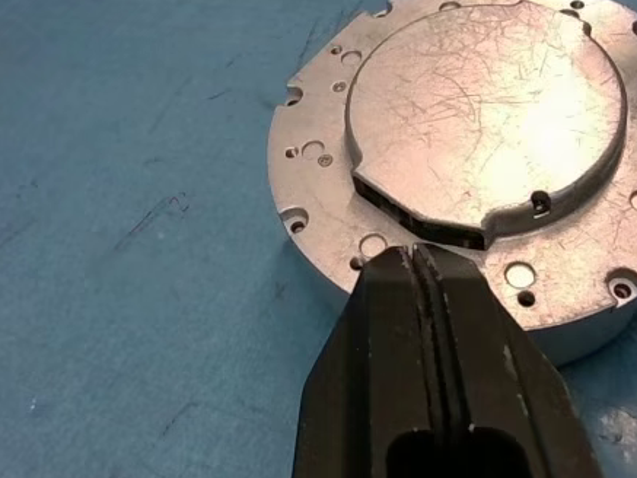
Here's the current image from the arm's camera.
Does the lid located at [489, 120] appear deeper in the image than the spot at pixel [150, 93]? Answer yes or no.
no
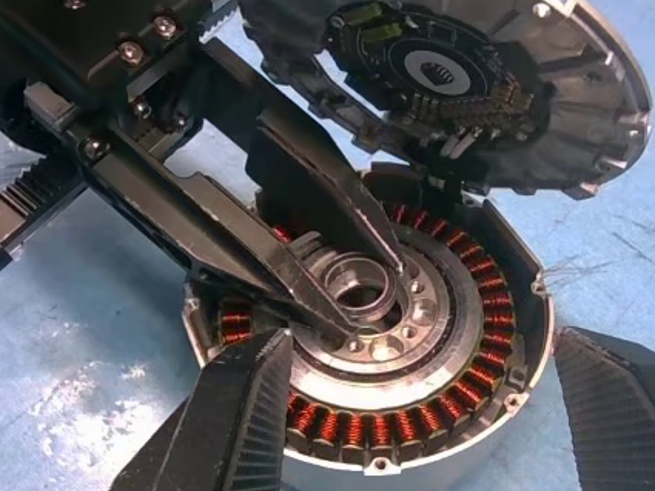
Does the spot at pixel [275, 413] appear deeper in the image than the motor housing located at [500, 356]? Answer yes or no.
no
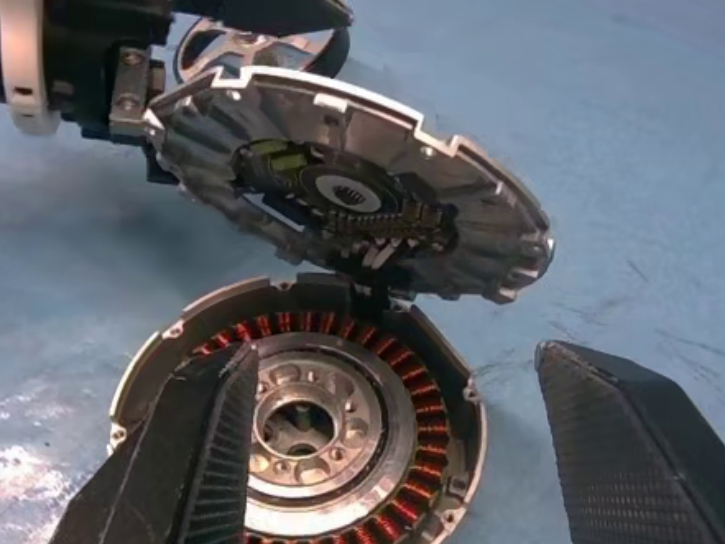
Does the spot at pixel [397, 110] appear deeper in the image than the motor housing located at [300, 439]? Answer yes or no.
no
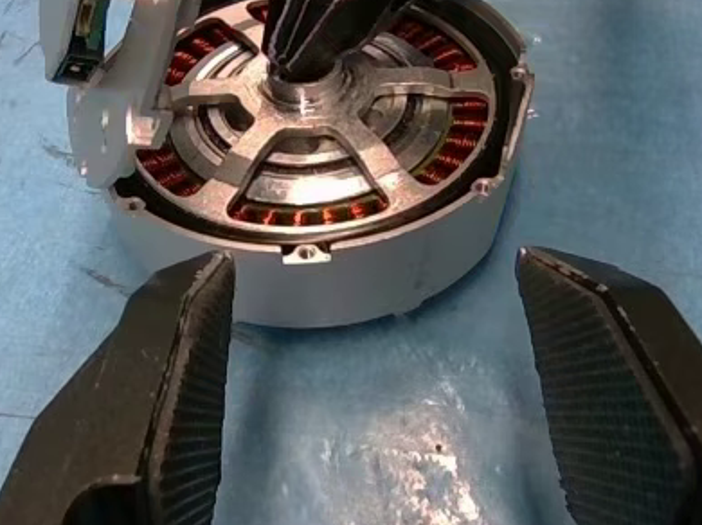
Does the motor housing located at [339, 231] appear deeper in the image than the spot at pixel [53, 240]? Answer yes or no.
no
